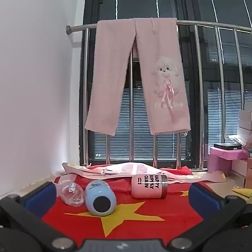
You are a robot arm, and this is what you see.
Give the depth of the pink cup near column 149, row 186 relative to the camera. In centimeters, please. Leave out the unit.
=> 63.8
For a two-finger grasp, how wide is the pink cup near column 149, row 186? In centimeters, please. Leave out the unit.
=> 8.2
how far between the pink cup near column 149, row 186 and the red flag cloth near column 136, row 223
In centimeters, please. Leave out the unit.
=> 18.5
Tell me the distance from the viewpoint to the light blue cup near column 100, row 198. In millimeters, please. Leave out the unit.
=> 506
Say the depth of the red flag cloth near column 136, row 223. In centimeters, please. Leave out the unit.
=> 46.9
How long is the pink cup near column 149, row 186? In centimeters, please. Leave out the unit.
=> 11.7
